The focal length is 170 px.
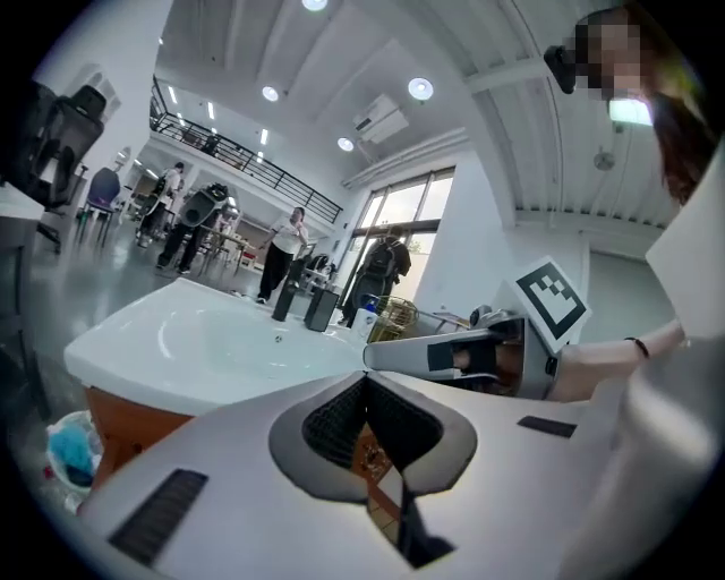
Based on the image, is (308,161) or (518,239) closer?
(518,239)

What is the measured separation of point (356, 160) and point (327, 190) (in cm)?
155.2

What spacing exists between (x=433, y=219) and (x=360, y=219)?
287.5 cm

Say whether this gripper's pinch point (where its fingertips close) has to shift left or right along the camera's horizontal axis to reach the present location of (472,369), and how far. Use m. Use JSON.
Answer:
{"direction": "right", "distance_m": 0.072}

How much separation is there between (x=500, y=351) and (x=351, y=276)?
4804 millimetres

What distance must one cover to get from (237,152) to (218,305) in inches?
273.78

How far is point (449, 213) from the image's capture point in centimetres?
284.7

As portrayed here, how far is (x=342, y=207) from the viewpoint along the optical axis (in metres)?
6.40

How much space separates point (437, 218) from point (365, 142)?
3629 millimetres

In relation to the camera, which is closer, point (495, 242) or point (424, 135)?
point (495, 242)

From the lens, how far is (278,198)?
191.48 inches

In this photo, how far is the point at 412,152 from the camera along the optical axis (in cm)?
373.7

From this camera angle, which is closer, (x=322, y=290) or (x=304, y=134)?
(x=322, y=290)

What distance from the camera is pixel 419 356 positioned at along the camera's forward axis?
0.391 feet

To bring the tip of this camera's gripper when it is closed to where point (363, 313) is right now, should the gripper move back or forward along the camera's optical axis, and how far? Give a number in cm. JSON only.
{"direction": "forward", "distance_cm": 43.0}

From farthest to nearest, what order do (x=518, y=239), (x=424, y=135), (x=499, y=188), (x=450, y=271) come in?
(x=424, y=135), (x=450, y=271), (x=518, y=239), (x=499, y=188)

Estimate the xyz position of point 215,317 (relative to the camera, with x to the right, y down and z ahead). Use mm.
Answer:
(-327, 66, 306)

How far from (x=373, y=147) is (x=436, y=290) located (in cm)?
512.0

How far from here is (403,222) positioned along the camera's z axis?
398.8 cm

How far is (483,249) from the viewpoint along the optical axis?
2.22 m

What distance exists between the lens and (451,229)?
2.72m

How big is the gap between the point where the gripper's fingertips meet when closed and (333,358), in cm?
37.5

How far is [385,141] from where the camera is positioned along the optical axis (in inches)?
167.52

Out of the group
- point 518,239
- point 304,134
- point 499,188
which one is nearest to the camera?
point 499,188

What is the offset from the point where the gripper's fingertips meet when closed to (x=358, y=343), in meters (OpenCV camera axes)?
(-0.027, 0.126, 0.424)

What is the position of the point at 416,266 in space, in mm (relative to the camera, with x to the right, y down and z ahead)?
(1070, -438, 3436)

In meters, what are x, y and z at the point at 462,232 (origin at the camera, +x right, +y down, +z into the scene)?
(1.626, -0.915, 2.540)
